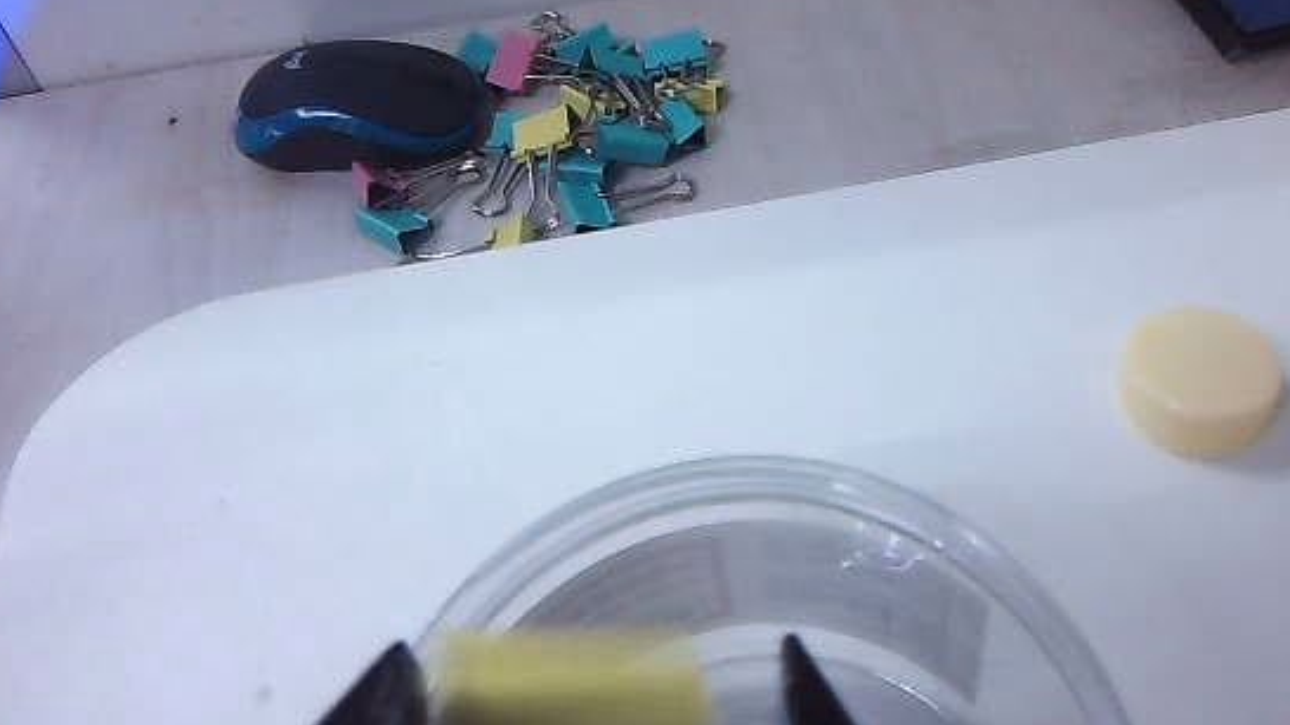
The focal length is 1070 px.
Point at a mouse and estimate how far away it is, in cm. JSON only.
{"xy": [362, 105], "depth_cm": 41.0}
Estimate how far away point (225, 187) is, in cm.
43.2
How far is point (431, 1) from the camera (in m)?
0.493
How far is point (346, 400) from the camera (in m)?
0.268
